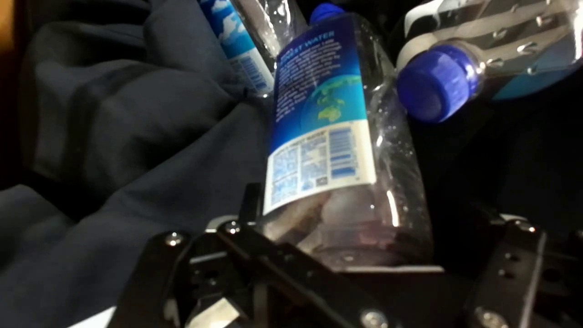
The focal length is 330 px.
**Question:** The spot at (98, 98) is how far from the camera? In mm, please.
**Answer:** About 144 mm

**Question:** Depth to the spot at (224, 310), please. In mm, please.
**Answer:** About 126 mm

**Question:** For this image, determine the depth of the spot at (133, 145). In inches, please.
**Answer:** About 5.8 in

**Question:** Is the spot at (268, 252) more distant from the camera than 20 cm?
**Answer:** No

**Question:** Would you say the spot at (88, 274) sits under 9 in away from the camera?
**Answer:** Yes

